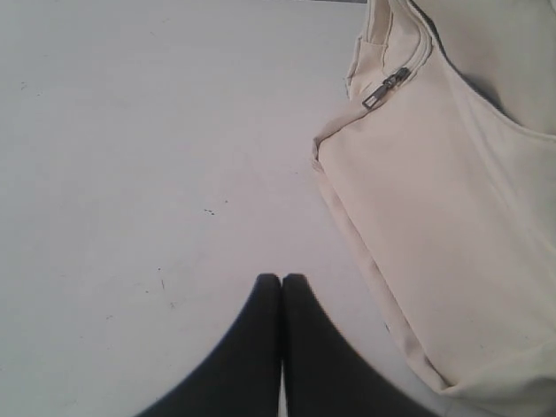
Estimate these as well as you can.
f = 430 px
Question: Depth difference? the spot at pixel column 401, row 157 vs. the spot at pixel column 90, row 398.
Answer: 6.4 cm.

Question: For the spot at pixel column 223, row 104 and the spot at pixel column 397, row 104, whose distance to the camera is larger?
Answer: The spot at pixel column 223, row 104.

Question: Does the gap between the lens and the spot at pixel column 458, row 36 exceed 12 cm? (Y/N)
Answer: Y.

